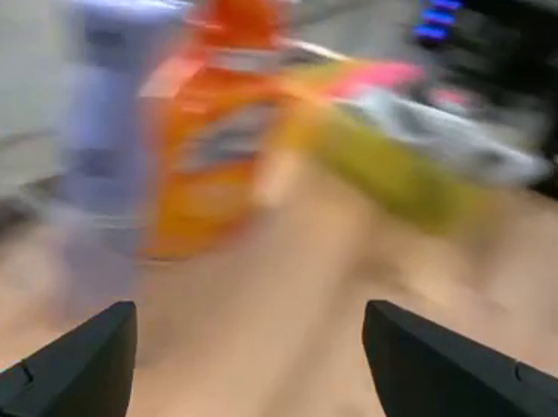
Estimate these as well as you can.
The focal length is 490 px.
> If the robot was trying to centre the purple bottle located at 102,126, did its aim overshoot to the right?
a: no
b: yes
b
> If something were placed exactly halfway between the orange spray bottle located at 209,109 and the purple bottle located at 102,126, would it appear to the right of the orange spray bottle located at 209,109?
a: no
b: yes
a
